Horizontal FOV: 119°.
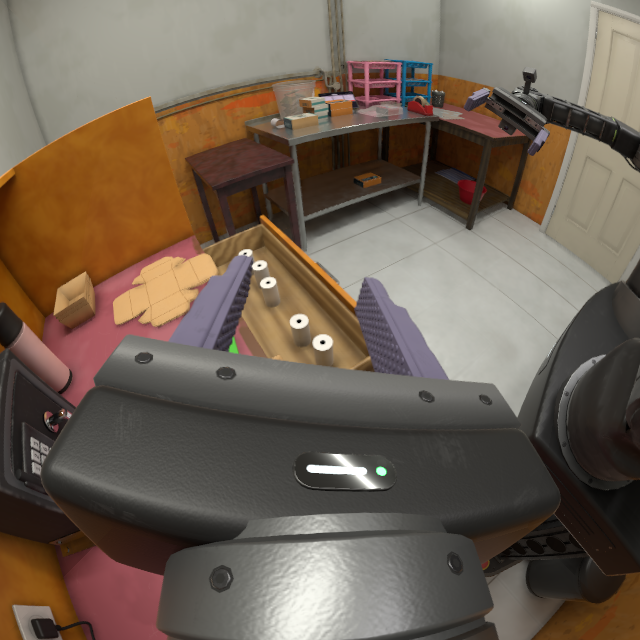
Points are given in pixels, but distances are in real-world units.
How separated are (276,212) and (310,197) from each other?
0.469 metres

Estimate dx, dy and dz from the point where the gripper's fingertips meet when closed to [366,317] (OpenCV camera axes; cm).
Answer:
(3.4, 2.0, -1.9)

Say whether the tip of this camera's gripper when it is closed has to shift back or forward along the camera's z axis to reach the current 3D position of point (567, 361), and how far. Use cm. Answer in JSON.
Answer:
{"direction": "forward", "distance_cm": 12.0}

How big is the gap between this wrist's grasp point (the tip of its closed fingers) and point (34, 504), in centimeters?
47.3

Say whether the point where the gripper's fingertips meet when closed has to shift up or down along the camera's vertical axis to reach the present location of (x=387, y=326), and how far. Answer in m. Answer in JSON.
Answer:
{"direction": "down", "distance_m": 0.024}

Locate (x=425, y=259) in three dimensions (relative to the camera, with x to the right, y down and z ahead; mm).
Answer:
(695, -398, 1915)

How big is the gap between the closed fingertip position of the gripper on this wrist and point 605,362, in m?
0.296

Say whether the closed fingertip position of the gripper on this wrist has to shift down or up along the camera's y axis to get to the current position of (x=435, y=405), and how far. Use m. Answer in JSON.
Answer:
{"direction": "down", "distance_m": 0.043}

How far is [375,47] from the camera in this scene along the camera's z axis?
5.760ft

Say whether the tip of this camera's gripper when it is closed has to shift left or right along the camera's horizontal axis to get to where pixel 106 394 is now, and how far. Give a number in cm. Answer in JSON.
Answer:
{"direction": "left", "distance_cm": 3.5}

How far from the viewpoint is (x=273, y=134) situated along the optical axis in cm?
148.8

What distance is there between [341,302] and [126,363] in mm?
692

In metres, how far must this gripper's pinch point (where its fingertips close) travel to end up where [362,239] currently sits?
2.004

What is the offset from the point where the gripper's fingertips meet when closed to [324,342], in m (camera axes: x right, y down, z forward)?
(0.019, 0.072, 0.511)

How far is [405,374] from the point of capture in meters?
0.107

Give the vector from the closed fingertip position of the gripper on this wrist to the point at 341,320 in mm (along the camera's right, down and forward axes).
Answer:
(63, 23, 591)

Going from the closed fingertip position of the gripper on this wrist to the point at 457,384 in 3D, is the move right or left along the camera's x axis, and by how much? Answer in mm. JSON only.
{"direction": "right", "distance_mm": 49}

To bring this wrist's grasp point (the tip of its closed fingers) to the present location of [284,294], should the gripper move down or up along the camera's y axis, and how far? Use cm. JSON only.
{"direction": "up", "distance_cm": 5.4}

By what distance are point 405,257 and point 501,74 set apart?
1.949 meters

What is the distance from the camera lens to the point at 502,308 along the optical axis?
1602mm
